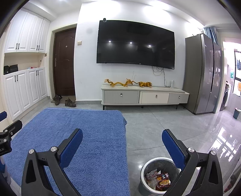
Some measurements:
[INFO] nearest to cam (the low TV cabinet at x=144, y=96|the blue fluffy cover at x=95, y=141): The blue fluffy cover
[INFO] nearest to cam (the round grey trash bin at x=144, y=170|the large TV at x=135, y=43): The round grey trash bin
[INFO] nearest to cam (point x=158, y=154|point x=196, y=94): Point x=158, y=154
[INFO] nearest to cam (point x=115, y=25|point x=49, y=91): Point x=115, y=25
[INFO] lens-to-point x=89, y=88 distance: 1.73 m
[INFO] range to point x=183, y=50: 1.57 m
